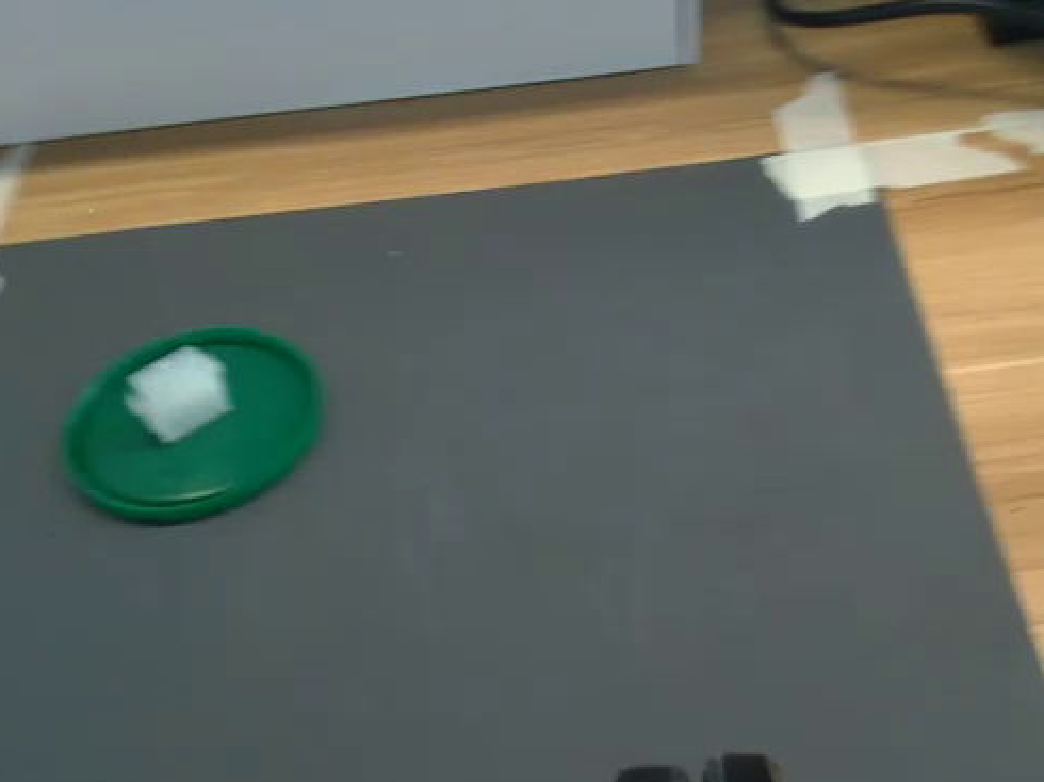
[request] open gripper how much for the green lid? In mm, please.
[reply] 89 mm
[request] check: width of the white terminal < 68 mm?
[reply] yes
